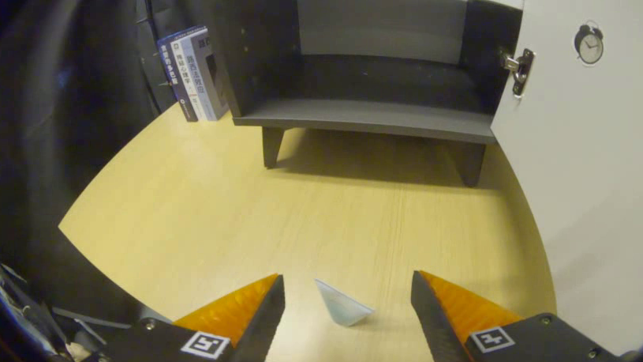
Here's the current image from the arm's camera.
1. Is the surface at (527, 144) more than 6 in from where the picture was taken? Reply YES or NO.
YES
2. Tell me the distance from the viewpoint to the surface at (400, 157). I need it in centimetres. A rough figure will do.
about 41 cm
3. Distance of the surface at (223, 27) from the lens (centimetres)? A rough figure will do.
about 24 cm
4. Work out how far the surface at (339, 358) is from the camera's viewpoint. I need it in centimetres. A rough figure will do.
about 21 cm
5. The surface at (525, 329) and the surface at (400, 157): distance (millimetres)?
about 377 mm
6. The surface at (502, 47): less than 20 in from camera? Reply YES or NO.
YES
